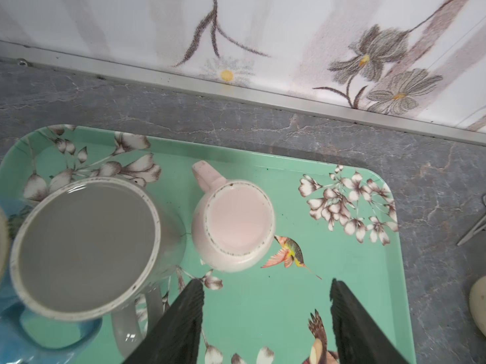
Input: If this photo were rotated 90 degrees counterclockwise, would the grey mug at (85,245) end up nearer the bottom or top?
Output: bottom
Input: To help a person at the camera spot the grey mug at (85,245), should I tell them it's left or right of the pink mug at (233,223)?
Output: left
